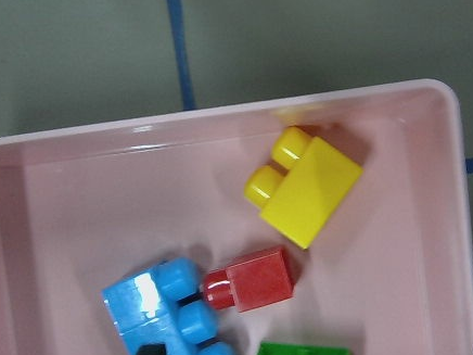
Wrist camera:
Q1. Approaching the red block @ (258,281) to sweep it apart from the blue block @ (150,314): come at it from the left or right, in camera terms?
A1. left

Q2. If this photo were flipped left-to-right, would the red block @ (258,281) be to the left or right of the blue block @ (150,314)?
A2. left

